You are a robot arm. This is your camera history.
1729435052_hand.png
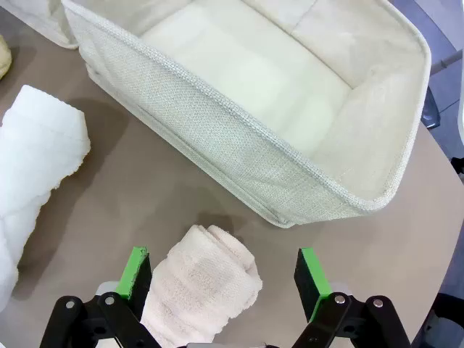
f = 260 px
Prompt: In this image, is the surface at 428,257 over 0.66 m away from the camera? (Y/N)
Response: N

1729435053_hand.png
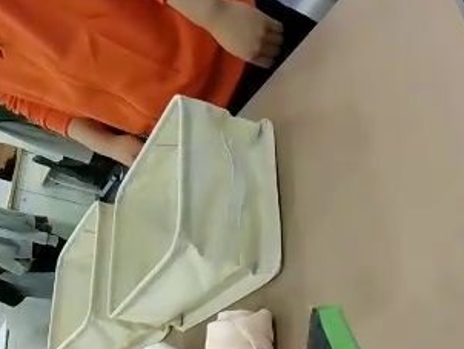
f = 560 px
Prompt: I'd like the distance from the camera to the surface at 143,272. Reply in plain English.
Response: The surface at 143,272 sits about 0.833 m away.

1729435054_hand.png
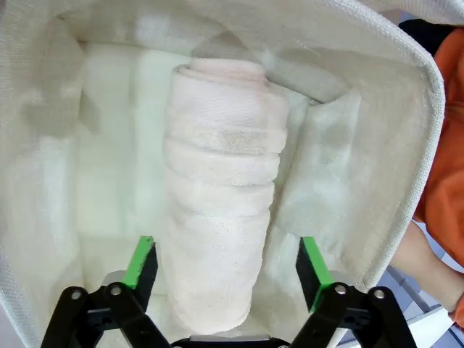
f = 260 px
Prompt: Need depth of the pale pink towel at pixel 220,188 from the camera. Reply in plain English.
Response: Roughly 0.148 m.

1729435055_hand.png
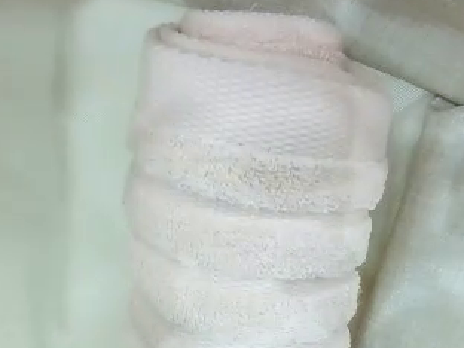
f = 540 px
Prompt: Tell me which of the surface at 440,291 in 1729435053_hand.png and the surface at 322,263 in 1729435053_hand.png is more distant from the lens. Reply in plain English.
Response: That would be the surface at 322,263 in 1729435053_hand.png.

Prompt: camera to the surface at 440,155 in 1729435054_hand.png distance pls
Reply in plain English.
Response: The depth is 0.295 m.

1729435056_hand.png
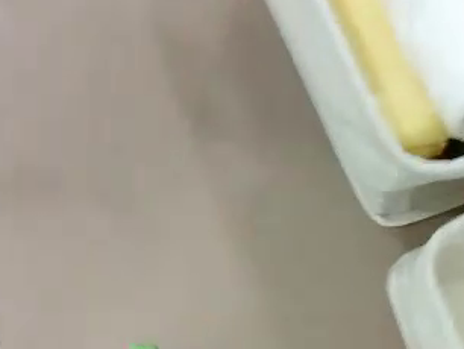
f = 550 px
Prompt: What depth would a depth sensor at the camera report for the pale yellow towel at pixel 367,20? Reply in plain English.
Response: I'd estimate 0.330 m.

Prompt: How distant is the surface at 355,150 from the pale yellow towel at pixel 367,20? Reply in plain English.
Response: roughly 0.084 m

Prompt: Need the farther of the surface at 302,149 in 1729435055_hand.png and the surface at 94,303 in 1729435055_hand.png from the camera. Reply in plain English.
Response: The surface at 94,303 in 1729435055_hand.png is more distant.

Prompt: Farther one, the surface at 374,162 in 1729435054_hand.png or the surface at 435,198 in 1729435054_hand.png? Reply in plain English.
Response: Probably the surface at 435,198 in 1729435054_hand.png.

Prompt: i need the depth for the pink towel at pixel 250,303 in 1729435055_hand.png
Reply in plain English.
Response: Somewhere near 0.145 m.

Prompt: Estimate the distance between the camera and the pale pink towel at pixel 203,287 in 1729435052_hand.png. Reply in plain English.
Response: About 0.178 m from the camera.

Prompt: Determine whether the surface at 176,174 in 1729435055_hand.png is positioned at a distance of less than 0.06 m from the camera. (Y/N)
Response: N

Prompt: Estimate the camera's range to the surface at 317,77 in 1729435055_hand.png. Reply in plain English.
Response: Looks like 0.139 m.

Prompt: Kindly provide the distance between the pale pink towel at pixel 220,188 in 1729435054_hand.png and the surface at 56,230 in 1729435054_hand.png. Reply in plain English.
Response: That's roughly 0.136 m.

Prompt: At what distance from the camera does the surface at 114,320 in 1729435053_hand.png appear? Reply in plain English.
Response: Approximately 0.792 m.

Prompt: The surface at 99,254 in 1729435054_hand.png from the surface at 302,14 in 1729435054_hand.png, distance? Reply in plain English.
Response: Around 0.247 m, point to point.

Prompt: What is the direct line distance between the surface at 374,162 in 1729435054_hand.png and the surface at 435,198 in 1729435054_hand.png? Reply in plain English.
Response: Looks like 0.259 m.

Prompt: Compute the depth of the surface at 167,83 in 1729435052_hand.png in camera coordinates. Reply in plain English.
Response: About 0.142 m.

